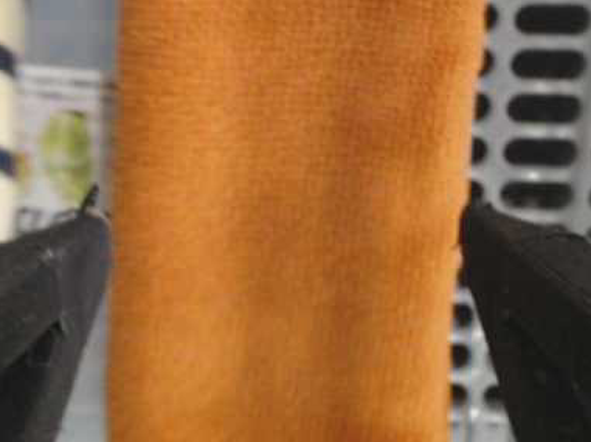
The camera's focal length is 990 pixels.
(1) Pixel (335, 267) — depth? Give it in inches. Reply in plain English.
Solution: Pixel (335, 267) sits 7.8 in from the camera.
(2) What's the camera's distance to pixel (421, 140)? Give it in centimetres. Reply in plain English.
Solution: From the lens, pixel (421, 140) is about 19.1 cm away.
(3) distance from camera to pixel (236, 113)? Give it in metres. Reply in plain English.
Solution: Looking through the camera, pixel (236, 113) is about 0.191 m away.
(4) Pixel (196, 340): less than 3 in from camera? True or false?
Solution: False
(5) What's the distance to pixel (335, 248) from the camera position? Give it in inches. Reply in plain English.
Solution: The camera sees pixel (335, 248) at a depth of 7.8 in.
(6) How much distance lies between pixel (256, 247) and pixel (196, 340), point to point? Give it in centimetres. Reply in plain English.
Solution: Between pixel (256, 247) and pixel (196, 340), the distance is 2.3 cm.
